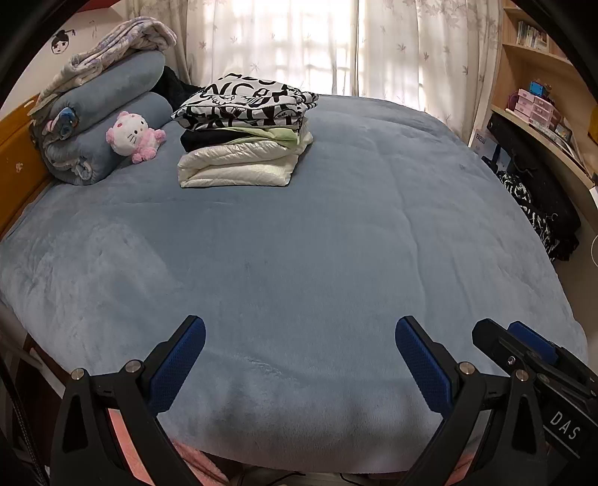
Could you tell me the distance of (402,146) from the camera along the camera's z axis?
2.167ft

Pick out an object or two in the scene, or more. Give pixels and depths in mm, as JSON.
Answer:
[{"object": "plush kitten", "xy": [132, 137], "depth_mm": 537}, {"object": "blue blanket", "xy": [299, 243], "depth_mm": 372}]

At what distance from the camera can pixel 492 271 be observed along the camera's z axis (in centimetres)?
32.6

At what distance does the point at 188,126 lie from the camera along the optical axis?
1.374 feet

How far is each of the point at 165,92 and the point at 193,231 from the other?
1.08 m

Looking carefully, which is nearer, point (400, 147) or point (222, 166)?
point (222, 166)

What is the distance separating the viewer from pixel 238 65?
1.01 meters

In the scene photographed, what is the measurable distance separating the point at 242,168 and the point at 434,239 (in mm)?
415

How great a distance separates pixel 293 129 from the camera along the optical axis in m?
0.44

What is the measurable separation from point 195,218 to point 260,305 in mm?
238

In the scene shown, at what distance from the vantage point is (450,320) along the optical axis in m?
0.27

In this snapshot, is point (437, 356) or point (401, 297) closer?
point (437, 356)

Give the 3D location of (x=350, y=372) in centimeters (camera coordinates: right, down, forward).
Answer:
(6.0, 13.5, 23.7)

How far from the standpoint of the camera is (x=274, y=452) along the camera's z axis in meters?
0.17

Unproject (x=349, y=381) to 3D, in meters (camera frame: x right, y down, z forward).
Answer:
(0.058, 0.144, 0.229)

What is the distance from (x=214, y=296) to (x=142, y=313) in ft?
0.39

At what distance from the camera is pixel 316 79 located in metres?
1.09
